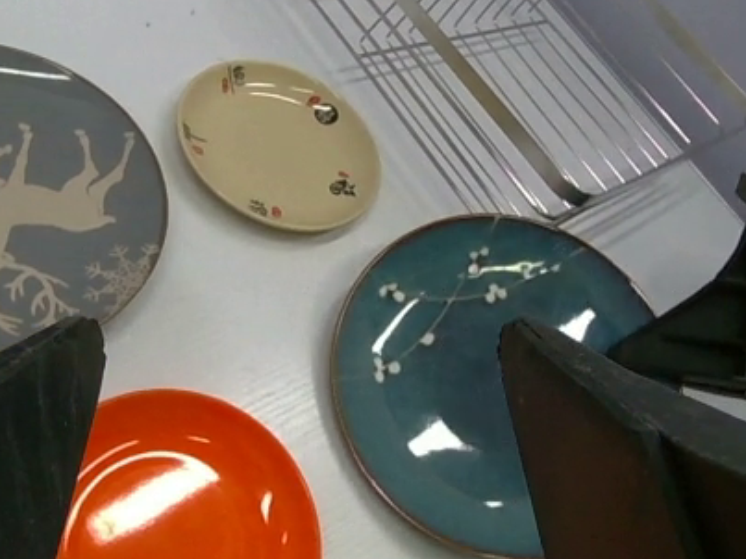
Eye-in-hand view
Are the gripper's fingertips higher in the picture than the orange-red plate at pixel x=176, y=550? Yes.
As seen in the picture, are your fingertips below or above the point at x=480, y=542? The fingertips appear above the point at x=480, y=542 in the picture.
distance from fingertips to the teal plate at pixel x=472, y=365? It's 319 mm.
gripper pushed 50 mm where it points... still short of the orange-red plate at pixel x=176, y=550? No.
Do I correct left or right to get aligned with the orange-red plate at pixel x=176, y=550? Left!
